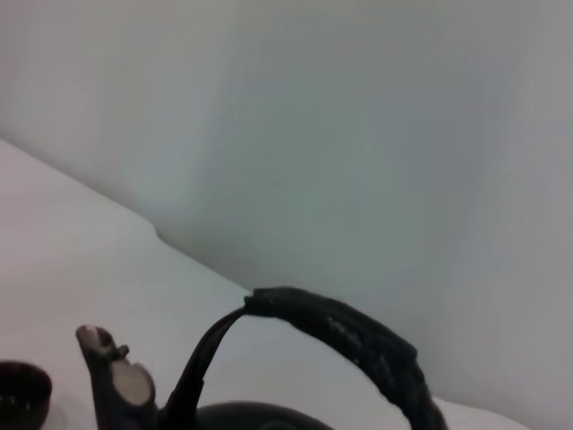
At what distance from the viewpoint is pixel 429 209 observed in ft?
1.38

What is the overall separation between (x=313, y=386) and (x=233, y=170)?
0.23m

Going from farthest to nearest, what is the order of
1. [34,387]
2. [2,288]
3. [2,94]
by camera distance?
[2,94]
[2,288]
[34,387]

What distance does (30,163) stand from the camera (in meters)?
0.70

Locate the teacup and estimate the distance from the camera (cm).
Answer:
(22,394), 31.6 cm

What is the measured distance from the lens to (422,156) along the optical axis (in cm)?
41.4

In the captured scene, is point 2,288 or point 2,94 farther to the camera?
point 2,94

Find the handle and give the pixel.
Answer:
[345,336]

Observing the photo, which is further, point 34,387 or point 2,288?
point 2,288

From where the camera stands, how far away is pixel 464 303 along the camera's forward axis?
0.42m

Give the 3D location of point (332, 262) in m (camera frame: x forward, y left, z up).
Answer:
(0.481, -0.035, -0.041)

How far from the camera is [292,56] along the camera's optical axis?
46.8 centimetres

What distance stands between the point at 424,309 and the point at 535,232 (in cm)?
10.7

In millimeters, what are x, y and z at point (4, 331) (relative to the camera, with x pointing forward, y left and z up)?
(380, 201, -80)

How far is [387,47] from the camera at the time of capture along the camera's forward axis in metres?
0.42

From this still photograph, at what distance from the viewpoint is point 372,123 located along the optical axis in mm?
433

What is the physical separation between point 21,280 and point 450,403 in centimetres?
35.0

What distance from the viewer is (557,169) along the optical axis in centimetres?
36.3

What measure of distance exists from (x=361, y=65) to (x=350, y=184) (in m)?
0.10
